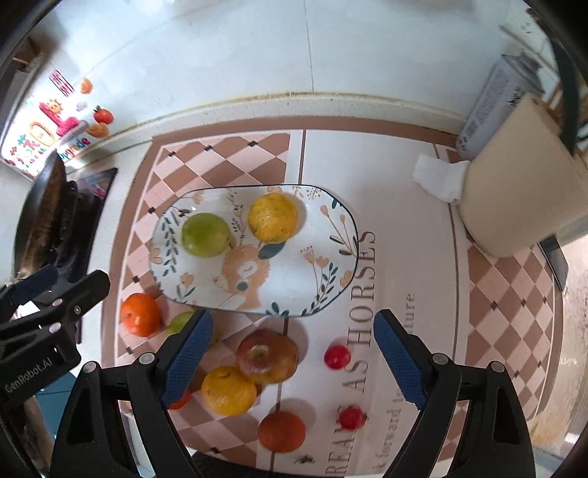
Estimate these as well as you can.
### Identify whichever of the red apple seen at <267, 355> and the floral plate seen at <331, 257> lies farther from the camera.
floral plate

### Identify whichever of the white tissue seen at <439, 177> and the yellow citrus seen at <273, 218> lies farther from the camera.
white tissue

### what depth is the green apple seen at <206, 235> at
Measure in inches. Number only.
9.8

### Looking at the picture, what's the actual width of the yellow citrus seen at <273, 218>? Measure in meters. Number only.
0.058

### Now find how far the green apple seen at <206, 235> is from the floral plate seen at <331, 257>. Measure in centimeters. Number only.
14.8

